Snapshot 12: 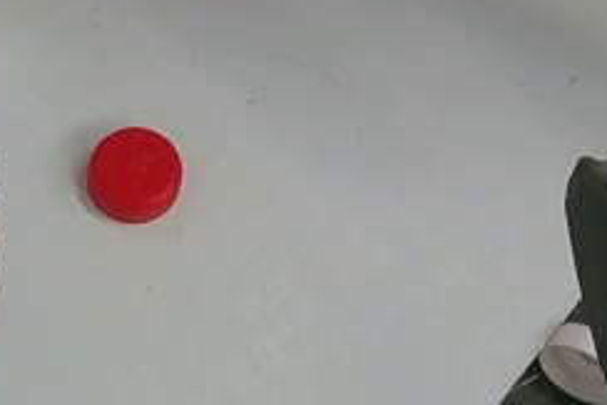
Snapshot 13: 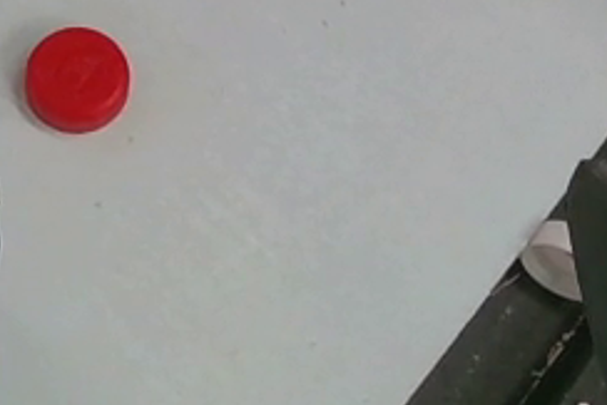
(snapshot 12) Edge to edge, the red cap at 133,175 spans 3.3 cm.
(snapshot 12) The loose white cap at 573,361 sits 33.3 cm from the camera.
